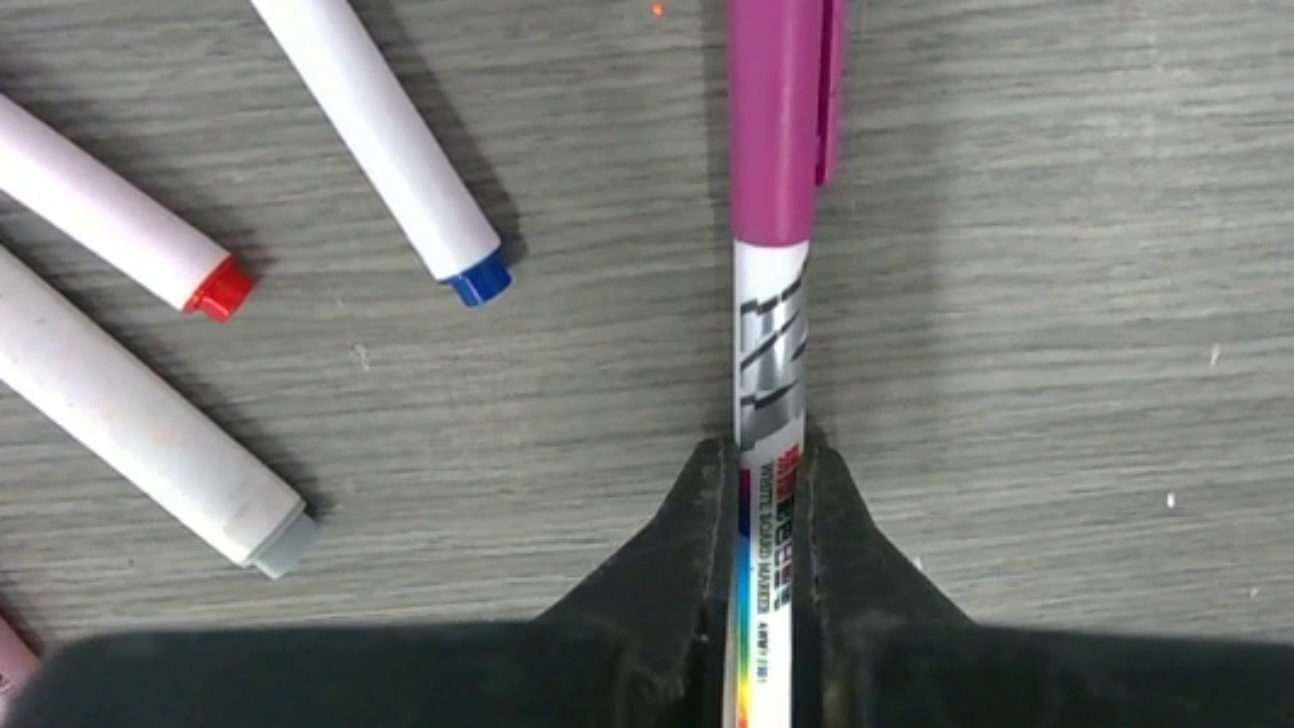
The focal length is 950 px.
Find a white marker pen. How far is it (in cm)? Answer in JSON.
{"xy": [57, 357], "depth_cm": 12.9}
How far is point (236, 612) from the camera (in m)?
0.16
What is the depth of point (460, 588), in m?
0.16
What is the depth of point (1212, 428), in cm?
15.0
